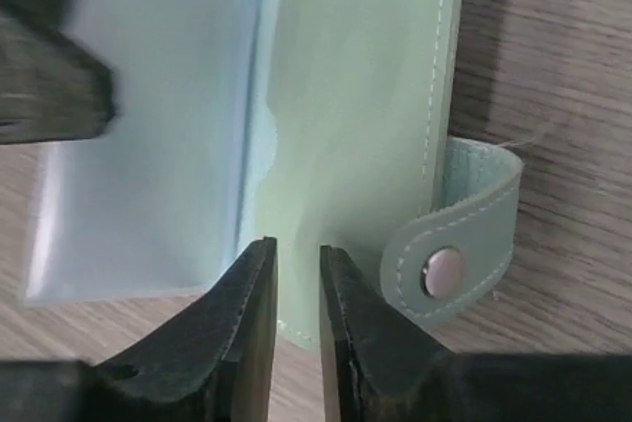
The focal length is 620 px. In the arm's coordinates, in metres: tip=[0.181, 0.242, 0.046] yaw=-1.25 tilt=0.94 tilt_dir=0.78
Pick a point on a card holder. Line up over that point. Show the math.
Card holder: at (277, 138)
Where the gripper would land: (306, 256)
Offset right in the image: about -0.012 m
Offset up in the image: about 0.029 m
Image right, in the arm's axes = (cos(yaw), sin(yaw)) = (cos(-1.25), sin(-1.25)) = (0.315, -0.949)
Image up, in the arm's axes = (-sin(yaw), cos(yaw)) = (0.949, 0.315)
Move = offset right * image right + offset up * image up = -0.012 * (0.315, -0.949) + 0.029 * (0.949, 0.315) = (0.024, 0.021) m
New position = tip + move = (0.181, 0.242) + (0.024, 0.021) = (0.205, 0.263) m
Length of the move = sqrt(0.024^2 + 0.021^2) = 0.032 m
Lined up to begin with (within 0.02 m)? 0.032 >= 0.02, so no
